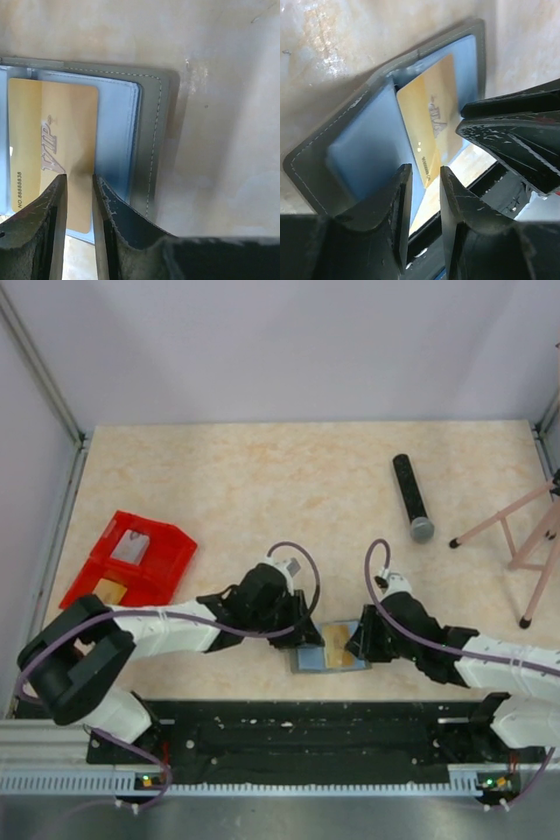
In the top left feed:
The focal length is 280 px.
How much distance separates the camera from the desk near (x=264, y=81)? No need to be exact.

12 cm

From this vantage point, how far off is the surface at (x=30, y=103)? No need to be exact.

14 cm

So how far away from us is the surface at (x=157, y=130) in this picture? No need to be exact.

13 cm

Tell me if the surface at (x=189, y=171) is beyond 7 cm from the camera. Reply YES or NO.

YES

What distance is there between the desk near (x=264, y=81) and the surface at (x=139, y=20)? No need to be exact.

6 cm

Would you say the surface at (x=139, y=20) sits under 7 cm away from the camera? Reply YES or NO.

NO

